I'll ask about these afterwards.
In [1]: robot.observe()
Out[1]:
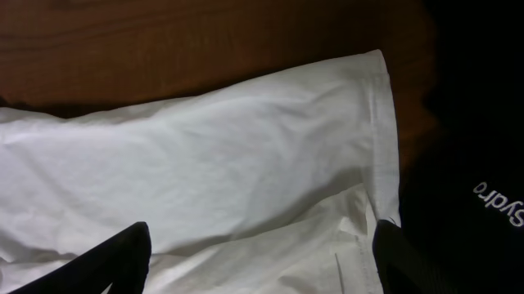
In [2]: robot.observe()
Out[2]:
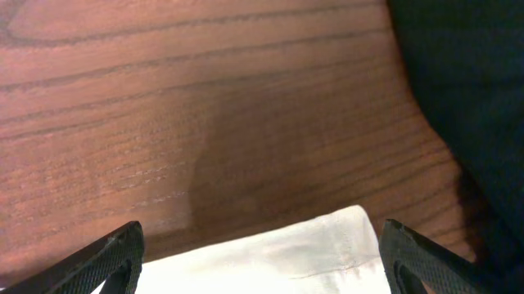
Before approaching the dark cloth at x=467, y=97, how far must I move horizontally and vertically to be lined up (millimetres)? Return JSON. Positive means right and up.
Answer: {"right_mm": 89, "up_mm": 43}
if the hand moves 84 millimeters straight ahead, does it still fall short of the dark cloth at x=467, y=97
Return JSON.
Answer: {"result": false}
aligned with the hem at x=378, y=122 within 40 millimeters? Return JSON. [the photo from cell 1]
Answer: {"result": false}
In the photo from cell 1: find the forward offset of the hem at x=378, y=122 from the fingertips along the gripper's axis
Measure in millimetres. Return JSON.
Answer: {"result_mm": 140}
